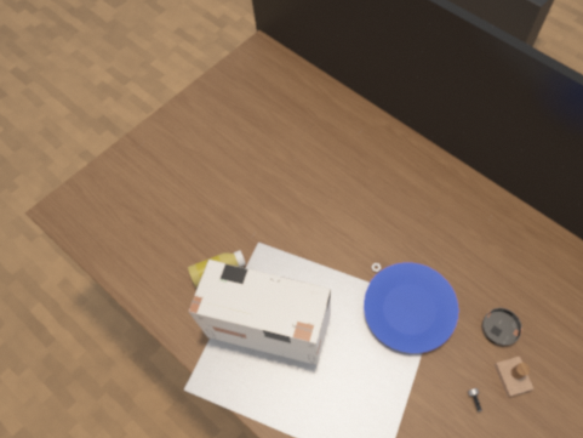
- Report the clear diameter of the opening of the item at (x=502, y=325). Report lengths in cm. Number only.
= 6.9
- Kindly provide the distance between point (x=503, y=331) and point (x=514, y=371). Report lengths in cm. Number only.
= 8.9
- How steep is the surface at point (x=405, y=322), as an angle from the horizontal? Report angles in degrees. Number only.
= 0
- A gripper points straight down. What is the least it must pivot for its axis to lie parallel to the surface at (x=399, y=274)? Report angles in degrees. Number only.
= 64
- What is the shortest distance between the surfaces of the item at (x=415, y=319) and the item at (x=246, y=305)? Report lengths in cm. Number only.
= 6.3
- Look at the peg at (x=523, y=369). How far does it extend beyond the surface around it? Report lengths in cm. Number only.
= 3.4
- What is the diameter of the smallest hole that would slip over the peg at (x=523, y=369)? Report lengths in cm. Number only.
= 2.3
